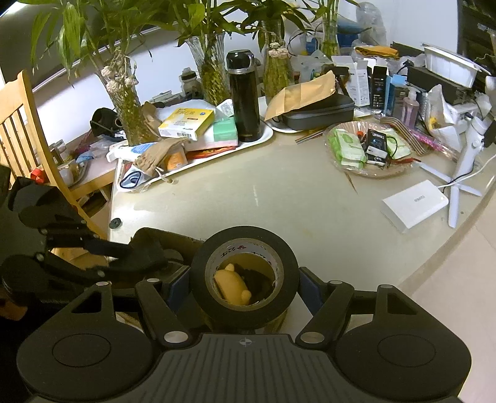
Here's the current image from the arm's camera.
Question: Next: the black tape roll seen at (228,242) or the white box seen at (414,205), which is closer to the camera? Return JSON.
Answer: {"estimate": "black tape roll"}

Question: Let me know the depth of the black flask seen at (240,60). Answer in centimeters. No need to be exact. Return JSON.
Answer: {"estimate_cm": 44}

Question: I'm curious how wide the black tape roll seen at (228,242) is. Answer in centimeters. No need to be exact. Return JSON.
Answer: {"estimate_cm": 6}

